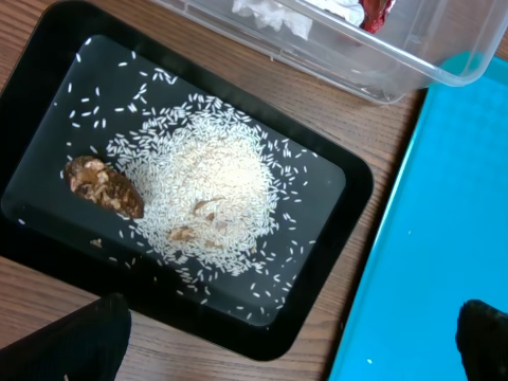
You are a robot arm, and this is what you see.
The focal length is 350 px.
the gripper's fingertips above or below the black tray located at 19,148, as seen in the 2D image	Below.
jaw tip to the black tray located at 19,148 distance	27.8 cm.
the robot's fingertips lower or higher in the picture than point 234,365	Higher.
